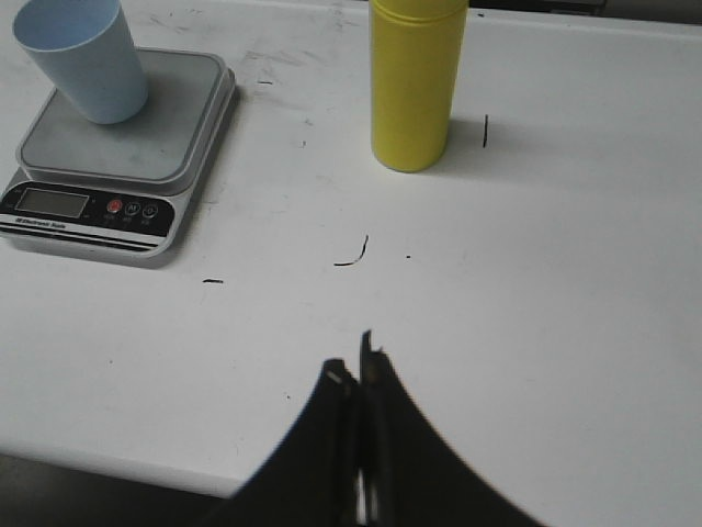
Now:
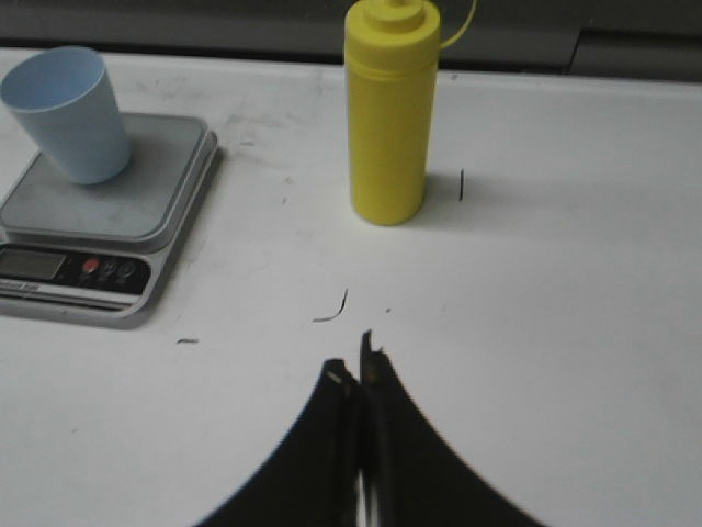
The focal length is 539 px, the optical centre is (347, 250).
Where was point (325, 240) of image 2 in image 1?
[345, 186]
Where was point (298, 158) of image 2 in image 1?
[318, 99]
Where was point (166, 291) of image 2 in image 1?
[188, 233]
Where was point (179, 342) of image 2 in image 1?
[204, 282]
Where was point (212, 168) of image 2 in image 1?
[230, 108]
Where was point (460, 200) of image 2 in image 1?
[483, 146]
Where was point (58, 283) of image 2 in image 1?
[85, 223]
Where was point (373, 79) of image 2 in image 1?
[402, 20]
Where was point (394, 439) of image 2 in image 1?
on the gripper
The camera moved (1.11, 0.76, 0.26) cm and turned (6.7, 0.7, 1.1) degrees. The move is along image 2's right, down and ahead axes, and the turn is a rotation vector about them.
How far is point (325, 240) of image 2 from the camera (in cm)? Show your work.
In image 1: (345, 186)
Lens distortion: small
Without the rotation = (345, 186) rotated by (-6.7, -0.7, -1.1) degrees = (338, 249)
Parallax in x = 338 - 325 = 13 px
Pixels from centre = 338 - 347 = -9 px
Depth = (focal length * move right - pixels from centre * move ahead) / parallax = (539 * 1.11 - (-9) * 0.26) / 13 = (598.29 - (-2.34)) / 13 = 600.63 / 13 = 46.2 cm
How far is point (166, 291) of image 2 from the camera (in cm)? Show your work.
In image 1: (188, 233)
Lens distortion: small
Without the rotation = (188, 233) rotated by (-6.7, -0.7, -1.1) degrees = (181, 299)
Parallax in x = 181 - 166 = 15 px
Pixels from centre = 181 - 347 = -166 px
Depth = (focal length * move right - pixels from centre * move ahead) / parallax = (539 * 1.11 - (-166) * 0.26) / 15 = (598.29 - (-43.16)) / 15 = 641.45 / 15 = 42.8 cm
